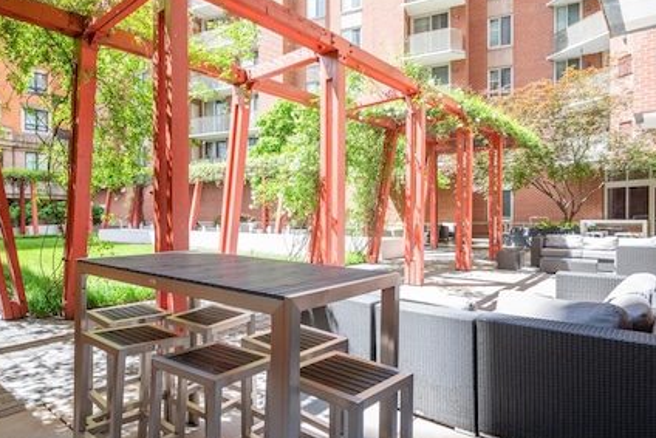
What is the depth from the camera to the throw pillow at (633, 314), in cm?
247.5
